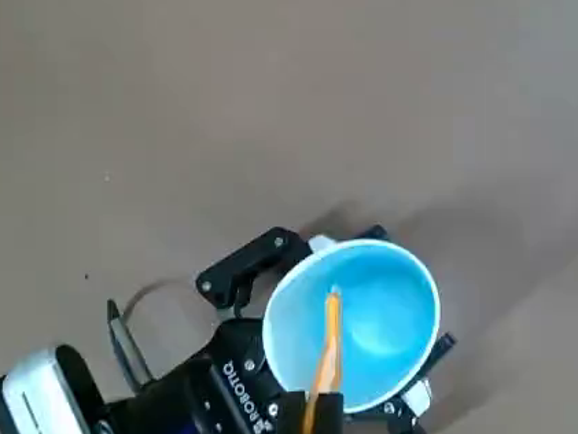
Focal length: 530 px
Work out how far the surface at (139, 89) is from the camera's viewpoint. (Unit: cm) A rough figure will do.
38
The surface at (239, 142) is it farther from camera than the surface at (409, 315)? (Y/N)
Y
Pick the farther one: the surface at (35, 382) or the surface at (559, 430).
surface at (559, 430)
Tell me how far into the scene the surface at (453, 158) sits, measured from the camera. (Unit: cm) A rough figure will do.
29
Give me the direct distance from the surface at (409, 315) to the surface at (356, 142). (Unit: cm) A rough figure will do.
11
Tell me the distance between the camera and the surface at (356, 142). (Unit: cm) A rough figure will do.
32
